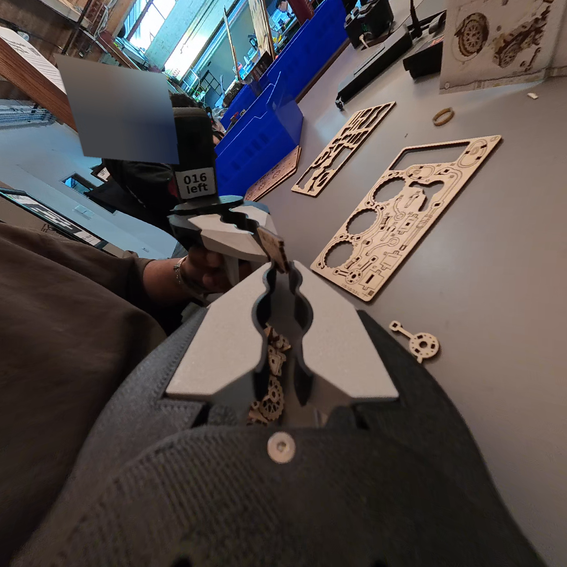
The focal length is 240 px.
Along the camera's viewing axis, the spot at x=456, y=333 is 13.8 centimetres out.
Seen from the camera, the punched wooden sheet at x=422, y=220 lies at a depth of 19.3 centimetres.
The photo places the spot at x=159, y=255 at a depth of 444.6 centimetres.
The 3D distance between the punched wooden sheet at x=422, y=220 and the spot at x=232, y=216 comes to 16.2 centimetres.
